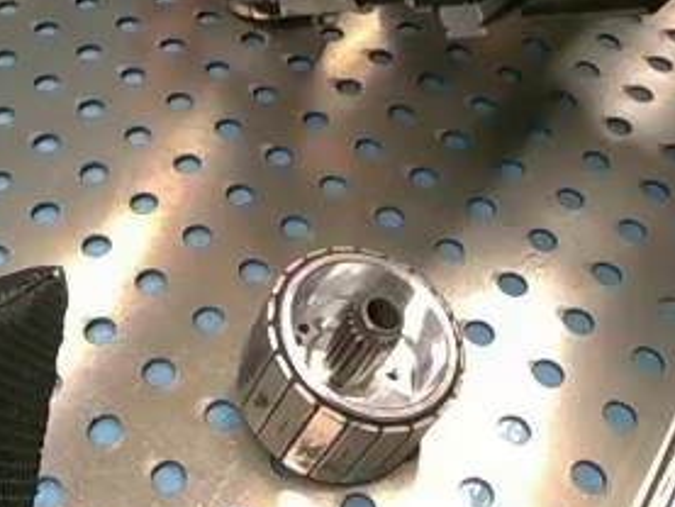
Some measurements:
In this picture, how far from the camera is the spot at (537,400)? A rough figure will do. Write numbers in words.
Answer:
Eighteen centimetres.
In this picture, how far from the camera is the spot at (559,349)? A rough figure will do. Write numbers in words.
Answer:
Nineteen centimetres.
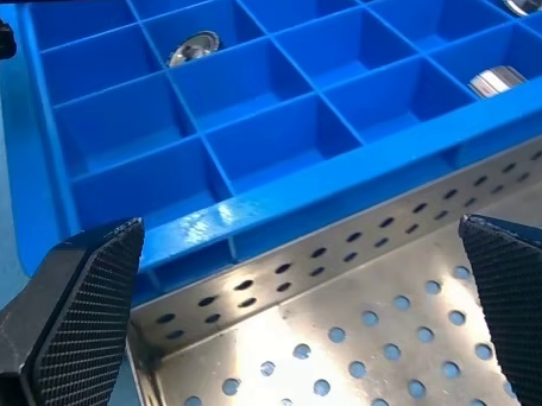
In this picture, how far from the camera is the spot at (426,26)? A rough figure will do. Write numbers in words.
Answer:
Twenty-nine centimetres.
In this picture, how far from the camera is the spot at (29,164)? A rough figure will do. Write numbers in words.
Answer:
Seventeen centimetres.
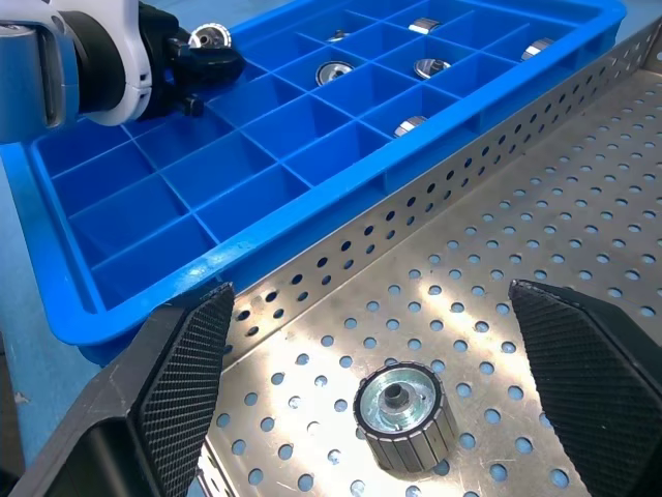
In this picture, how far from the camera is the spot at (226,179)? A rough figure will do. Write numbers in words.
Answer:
Twenty-eight centimetres.
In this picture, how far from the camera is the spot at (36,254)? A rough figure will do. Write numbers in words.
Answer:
Twenty centimetres.
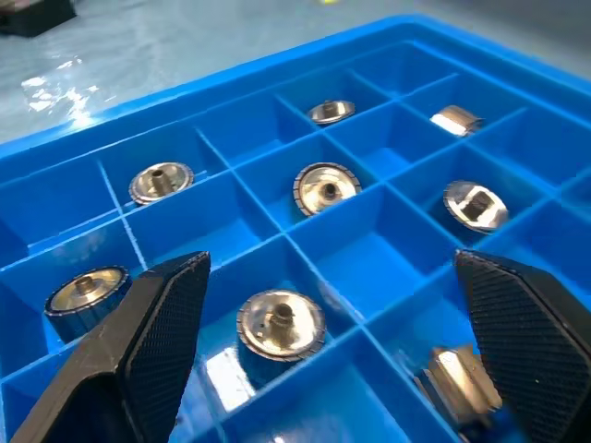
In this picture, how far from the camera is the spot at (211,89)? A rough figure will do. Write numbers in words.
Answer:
Twenty centimetres.
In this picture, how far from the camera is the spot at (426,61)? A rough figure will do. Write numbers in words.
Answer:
Twenty-four centimetres.
